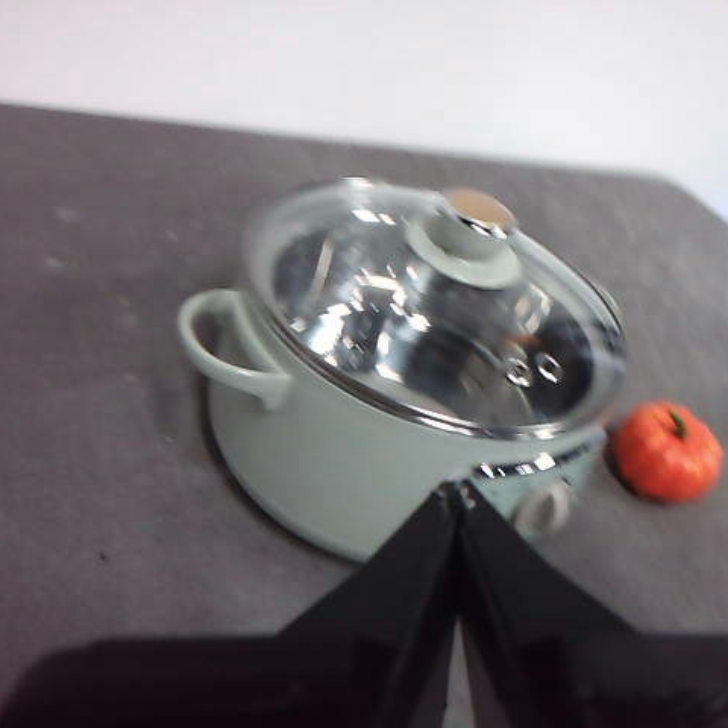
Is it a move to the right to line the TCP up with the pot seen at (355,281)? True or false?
false
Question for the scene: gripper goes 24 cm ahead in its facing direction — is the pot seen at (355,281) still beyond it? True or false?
true
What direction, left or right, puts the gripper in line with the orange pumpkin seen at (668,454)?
Confirmed: right.
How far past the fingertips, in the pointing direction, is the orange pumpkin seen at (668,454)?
About 34.7 cm along the axis.
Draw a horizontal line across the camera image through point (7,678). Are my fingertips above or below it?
The fingertips appear above point (7,678) in the camera image.
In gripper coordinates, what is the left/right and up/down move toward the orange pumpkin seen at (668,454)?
The gripper should go 16.0 cm right and 17.2 cm down.
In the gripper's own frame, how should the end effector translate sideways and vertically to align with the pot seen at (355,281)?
The in-plane displacement from the gripper axis to the pot seen at (355,281) amounts to 7.0 cm left and 4.3 cm down.
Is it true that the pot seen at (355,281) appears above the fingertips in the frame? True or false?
True.
